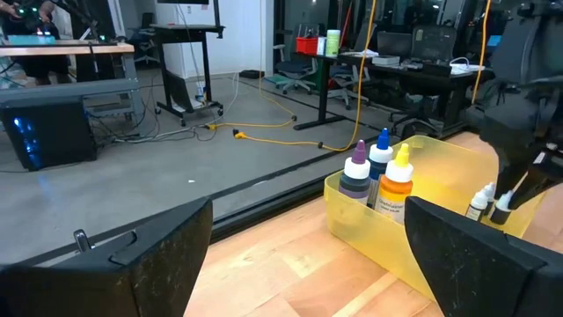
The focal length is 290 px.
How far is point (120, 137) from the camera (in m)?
2.65
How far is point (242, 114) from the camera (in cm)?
333.0
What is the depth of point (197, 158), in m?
2.37
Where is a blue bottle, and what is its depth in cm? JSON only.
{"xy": [380, 158], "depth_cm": 34.3}
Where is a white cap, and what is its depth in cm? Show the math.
Location: (356, 171)
Edge pixels: (345, 167), (369, 171)
Span in pixels = sqrt((369 - 345)^2 + (171 - 167)^2) = 24 px
Actual span ≈ 2.6 cm
Depth = focal length * actual span / span in pixels = 290 * 2.6 / 24 = 31.4 cm
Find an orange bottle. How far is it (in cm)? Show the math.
Location: (396, 185)
Edge pixels: (382, 178), (412, 186)
Span in pixels = sqrt((412 - 382)^2 + (186 - 178)^2) = 31 px
Actual span ≈ 3.1 cm
Depth = focal length * actual span / span in pixels = 290 * 3.1 / 31 = 29.0 cm
